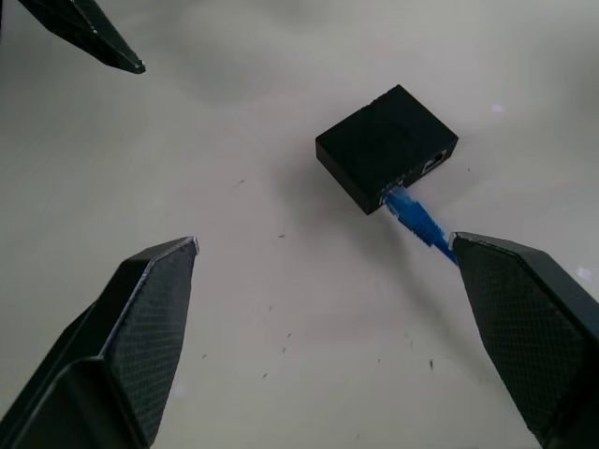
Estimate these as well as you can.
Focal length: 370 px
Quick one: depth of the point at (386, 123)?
18.0 cm
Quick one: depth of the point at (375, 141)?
17.8 cm
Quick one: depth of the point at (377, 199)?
17.5 cm
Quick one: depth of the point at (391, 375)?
15.5 cm
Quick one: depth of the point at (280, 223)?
18.5 cm
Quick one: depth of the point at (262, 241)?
18.3 cm
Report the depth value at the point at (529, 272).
7.1 cm
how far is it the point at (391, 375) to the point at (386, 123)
11.6 cm
